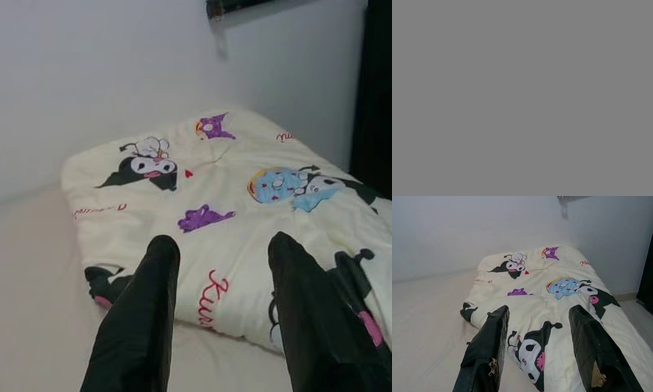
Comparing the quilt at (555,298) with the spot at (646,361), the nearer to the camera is the spot at (646,361).
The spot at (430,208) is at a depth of 923 mm.
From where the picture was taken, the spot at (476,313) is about 586 mm away.
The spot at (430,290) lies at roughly 1006 mm from the camera.
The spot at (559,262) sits 867 mm from the camera.
